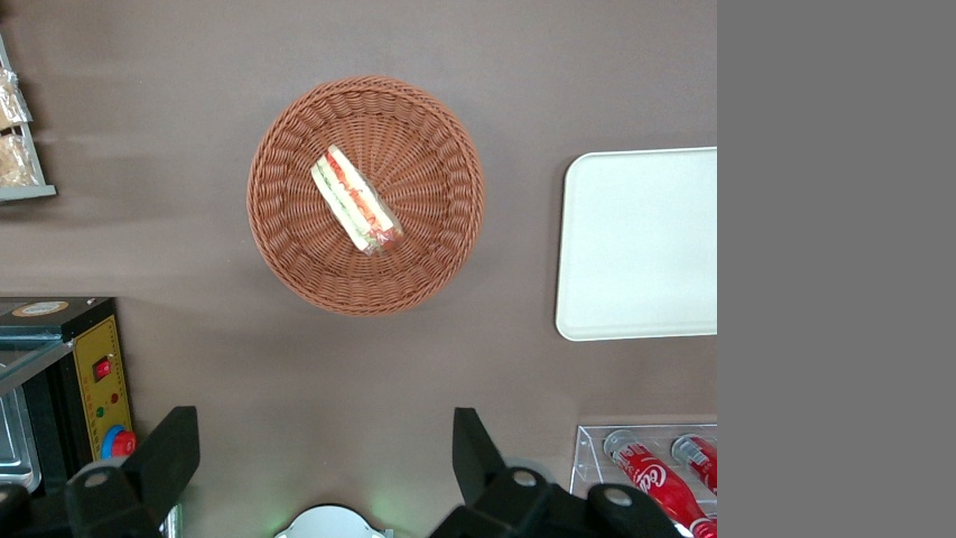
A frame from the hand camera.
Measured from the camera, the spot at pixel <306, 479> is 70.1 centimeters away.
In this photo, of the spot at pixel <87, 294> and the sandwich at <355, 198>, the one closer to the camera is the sandwich at <355, 198>.
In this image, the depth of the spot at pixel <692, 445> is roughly 65.5 centimeters.
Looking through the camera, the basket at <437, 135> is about 53.4 centimeters away.
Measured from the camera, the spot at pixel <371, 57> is 54.5 centimeters away.
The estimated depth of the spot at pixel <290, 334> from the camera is 63.8 centimeters.
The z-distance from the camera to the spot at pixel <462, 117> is 56.3 centimeters.
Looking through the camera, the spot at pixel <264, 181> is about 54.2 centimeters away.
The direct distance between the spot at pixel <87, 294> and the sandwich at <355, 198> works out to 42.6 centimeters.
